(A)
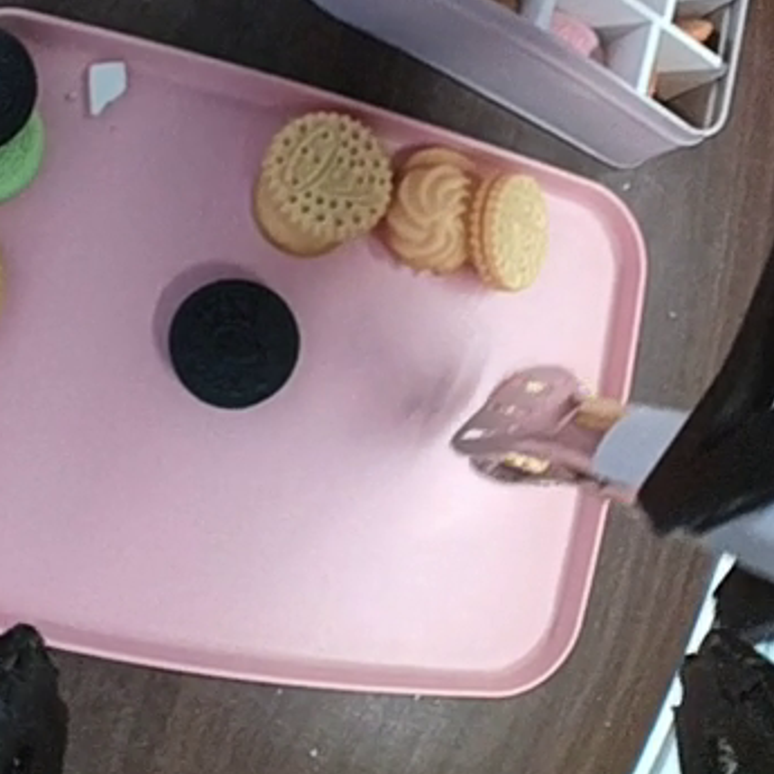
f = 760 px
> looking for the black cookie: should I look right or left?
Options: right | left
left
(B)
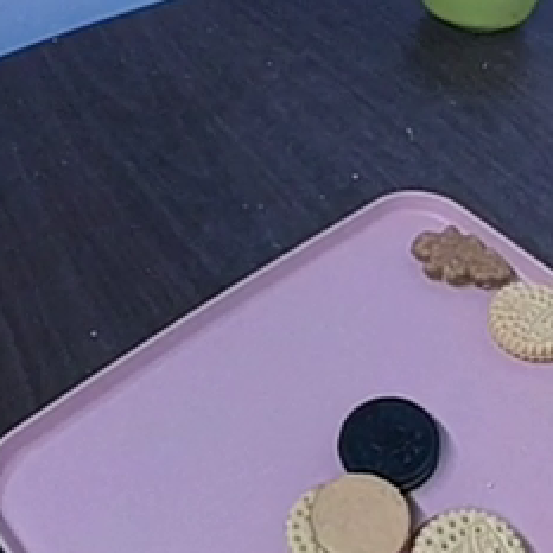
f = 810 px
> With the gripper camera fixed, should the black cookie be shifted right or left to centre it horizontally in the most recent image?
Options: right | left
left
